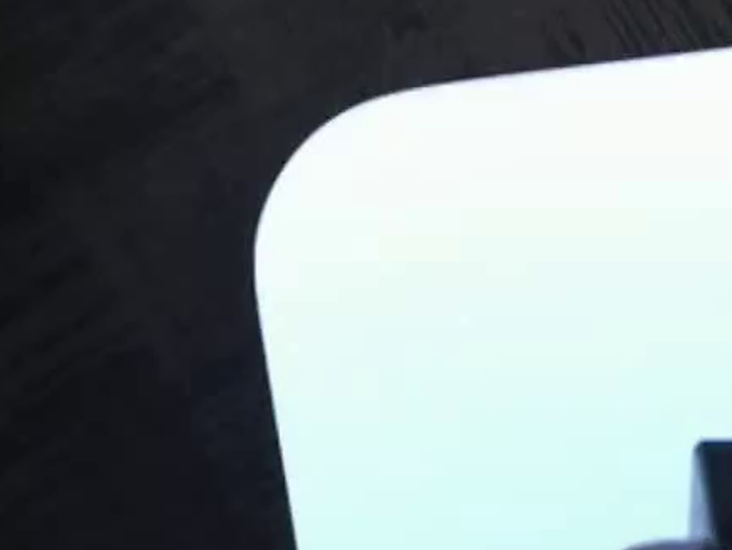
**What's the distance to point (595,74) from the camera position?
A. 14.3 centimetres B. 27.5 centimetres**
B

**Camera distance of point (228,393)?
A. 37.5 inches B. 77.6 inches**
A

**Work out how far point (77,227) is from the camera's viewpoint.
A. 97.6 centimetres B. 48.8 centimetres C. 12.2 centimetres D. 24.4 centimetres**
A

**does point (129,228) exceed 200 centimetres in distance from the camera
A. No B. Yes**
A

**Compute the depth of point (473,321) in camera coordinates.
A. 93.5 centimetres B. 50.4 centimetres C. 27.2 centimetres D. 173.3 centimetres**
C

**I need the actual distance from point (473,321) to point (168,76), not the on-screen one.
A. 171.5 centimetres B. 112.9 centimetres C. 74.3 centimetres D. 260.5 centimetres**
C

